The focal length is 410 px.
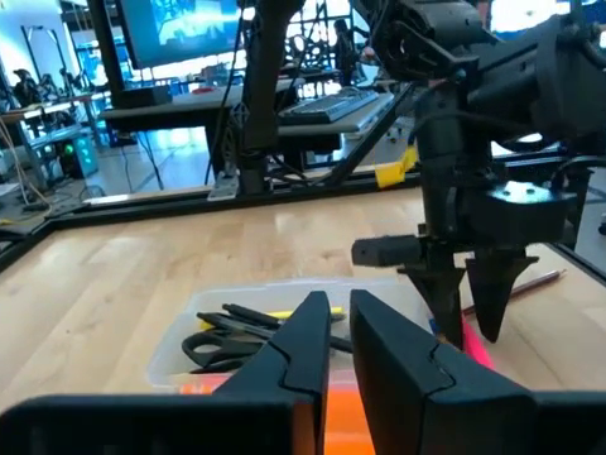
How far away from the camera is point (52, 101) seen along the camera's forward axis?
4.029m

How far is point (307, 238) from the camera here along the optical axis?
1.925 feet

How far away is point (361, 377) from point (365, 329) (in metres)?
0.014

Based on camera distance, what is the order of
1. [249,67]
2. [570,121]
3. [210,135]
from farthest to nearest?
[210,135] > [249,67] > [570,121]

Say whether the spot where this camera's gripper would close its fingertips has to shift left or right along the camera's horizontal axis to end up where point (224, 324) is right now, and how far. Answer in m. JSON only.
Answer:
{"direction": "left", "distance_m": 0.083}

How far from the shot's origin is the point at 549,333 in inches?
13.94

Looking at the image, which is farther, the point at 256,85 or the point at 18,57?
the point at 18,57

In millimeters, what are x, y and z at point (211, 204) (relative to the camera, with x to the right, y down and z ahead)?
(-164, -42, 733)

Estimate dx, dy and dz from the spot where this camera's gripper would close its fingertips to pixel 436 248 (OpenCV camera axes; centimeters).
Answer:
(9.2, -0.4, 20.1)

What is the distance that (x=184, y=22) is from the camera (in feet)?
4.101

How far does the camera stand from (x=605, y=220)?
239.0cm

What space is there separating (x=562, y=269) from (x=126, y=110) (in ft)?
3.939

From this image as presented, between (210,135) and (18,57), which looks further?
(18,57)

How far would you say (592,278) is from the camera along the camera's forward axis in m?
0.421

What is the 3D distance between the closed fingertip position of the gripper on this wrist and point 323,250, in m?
0.438

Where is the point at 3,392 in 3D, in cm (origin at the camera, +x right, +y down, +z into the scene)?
(-26.8, 14.7, 35.5)

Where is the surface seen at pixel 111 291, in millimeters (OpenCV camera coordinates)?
(-239, 80, 504)

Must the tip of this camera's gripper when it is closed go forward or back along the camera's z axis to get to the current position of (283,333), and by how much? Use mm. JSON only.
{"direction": "back", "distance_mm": 30}

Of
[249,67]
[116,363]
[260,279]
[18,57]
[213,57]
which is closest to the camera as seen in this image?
[116,363]

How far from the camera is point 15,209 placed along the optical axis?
3704 mm

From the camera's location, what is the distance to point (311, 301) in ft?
0.322

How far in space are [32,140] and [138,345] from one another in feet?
14.391

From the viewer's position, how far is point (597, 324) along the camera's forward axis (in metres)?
0.358

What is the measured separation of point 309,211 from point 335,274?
0.217 metres

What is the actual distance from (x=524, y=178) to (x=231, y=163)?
1.762 feet

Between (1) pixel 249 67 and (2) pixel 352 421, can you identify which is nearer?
(2) pixel 352 421

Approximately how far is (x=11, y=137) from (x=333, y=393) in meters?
4.681
